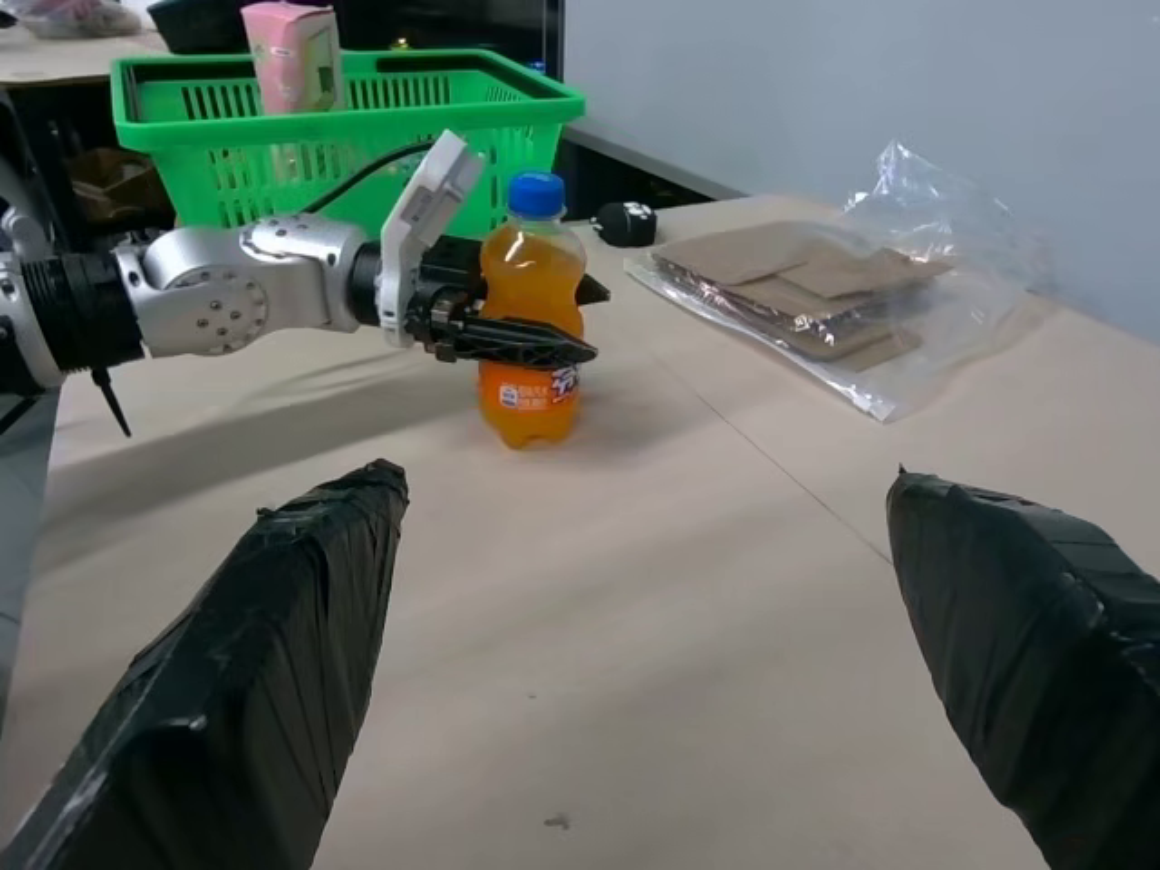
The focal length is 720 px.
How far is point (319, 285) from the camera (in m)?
0.388
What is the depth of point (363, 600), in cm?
8.5
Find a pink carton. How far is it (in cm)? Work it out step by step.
Location: (290, 53)
Edge pixels: (253, 61), (338, 53)
Span in the image = √((338 - 253)² + (61 - 53)²) = 85 px
Physical span ≈ 7.4 cm
Distance = focal length · physical span / span in the image = 720 · 7.4 / 85 = 62.7 cm
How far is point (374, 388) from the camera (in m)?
0.473
